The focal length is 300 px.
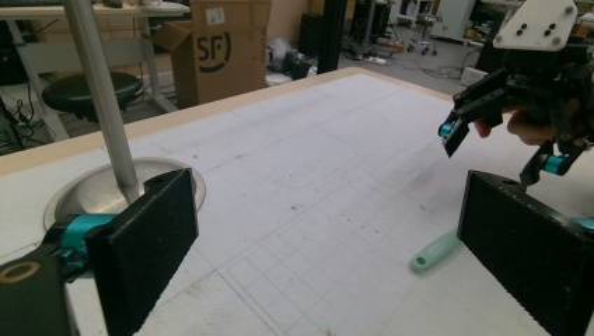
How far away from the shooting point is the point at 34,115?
1.601 meters

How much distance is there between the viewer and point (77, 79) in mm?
1084

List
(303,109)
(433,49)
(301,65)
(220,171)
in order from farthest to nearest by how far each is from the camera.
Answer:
(433,49) > (301,65) > (303,109) > (220,171)

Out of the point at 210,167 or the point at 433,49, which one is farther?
the point at 433,49

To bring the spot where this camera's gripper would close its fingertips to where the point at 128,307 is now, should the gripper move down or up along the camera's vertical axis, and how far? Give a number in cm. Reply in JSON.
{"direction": "down", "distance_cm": 2.1}

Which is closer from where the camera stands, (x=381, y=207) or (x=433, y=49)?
(x=381, y=207)

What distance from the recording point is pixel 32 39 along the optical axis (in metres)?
1.603

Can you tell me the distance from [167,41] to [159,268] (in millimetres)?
1763

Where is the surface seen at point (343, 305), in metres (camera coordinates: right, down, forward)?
(0.037, 0.107, 0.232)

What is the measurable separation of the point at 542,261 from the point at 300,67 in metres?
2.512

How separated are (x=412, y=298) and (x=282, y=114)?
36.7cm

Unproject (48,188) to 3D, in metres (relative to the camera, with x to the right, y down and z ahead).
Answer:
(-0.262, 0.023, 0.318)

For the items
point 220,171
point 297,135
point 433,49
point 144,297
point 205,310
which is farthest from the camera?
point 433,49

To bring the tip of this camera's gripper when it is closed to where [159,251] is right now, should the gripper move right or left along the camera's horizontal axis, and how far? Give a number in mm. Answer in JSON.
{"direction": "left", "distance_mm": 42}

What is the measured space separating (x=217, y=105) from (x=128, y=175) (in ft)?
0.899

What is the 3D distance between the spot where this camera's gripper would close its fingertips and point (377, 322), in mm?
162

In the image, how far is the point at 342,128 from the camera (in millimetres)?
501

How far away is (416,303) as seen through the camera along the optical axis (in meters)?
0.239

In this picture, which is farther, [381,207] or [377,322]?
[381,207]

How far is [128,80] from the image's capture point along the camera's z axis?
3.648 ft

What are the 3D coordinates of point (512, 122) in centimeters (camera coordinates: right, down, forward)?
(24.2, -5.0, 33.7)

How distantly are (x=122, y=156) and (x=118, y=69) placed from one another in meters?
1.927

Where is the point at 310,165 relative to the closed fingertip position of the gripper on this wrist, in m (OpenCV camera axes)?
(0.008, -0.008, 0.285)

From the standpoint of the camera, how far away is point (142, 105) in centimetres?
185.6

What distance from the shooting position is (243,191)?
341 millimetres

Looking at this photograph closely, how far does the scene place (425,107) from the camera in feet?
2.031

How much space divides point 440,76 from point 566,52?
11.109 ft
